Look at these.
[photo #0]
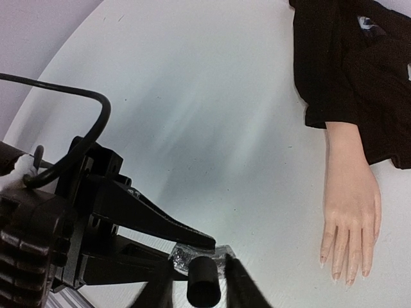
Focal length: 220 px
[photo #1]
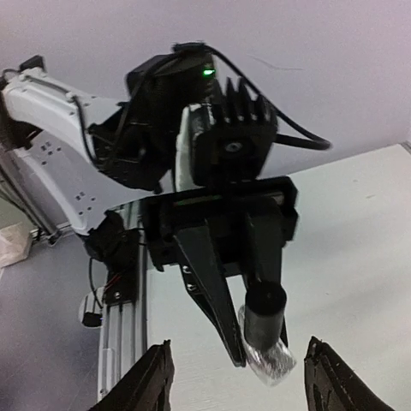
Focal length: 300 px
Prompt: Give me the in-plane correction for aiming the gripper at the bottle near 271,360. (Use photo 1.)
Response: 0.01 m to the right; 0.03 m down

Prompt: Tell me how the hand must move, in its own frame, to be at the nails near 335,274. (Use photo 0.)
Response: 0.17 m to the right; 0.15 m down; 0.07 m forward

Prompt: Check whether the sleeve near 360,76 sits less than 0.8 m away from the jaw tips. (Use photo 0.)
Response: yep

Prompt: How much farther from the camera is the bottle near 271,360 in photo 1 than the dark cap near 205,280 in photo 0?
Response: 0.05 m

